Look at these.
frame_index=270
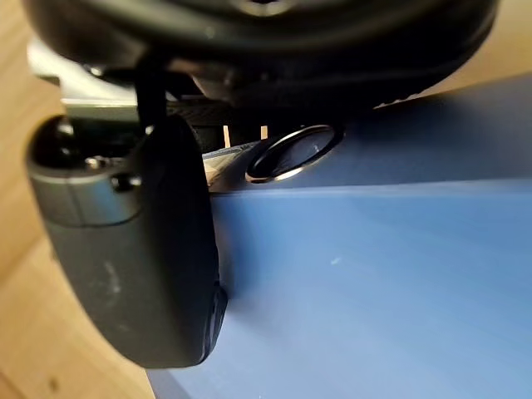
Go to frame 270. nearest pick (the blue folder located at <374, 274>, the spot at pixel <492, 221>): spot at pixel <492, 221>
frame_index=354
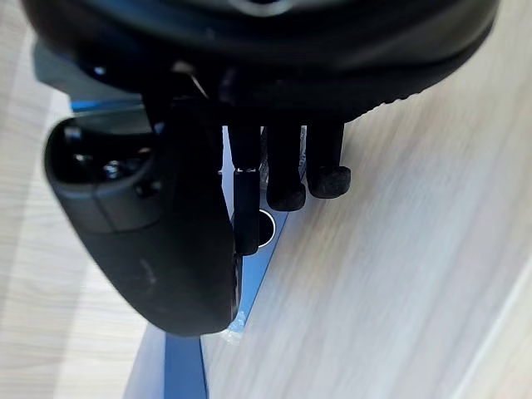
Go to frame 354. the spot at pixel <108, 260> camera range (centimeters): 5
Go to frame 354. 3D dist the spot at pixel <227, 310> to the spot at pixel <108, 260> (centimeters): 4
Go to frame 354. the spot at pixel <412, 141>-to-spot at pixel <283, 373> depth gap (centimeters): 3
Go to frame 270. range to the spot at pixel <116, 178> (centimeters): 4
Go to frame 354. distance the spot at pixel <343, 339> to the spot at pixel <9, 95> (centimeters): 41
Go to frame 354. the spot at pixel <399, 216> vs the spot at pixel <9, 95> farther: spot at pixel <9, 95>
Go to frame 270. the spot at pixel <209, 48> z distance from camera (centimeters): 4
